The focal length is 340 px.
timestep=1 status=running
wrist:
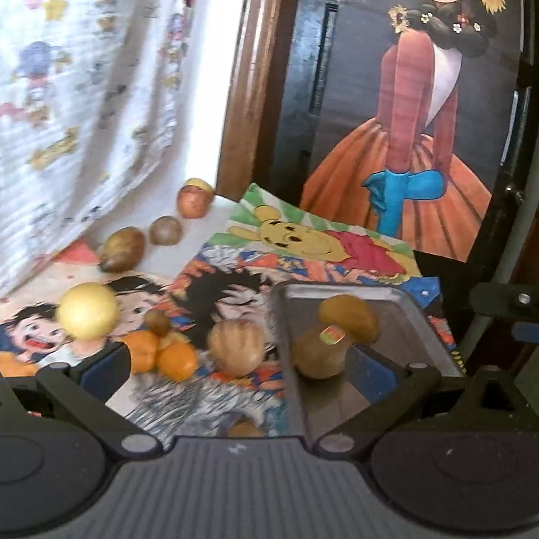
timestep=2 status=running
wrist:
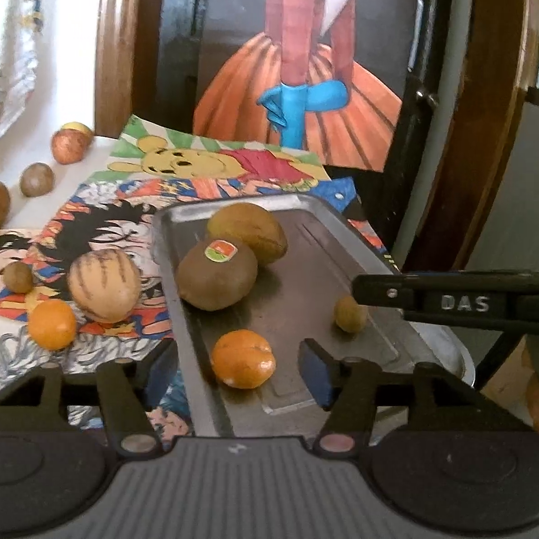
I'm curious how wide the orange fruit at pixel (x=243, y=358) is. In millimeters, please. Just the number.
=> 37
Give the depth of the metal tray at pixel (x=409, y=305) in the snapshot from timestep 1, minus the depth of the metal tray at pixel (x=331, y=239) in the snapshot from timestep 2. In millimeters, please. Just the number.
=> 65
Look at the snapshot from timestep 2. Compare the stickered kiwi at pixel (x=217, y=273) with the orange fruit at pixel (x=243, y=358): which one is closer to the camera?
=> orange fruit
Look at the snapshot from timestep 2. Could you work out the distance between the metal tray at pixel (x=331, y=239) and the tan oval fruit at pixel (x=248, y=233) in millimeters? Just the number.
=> 116
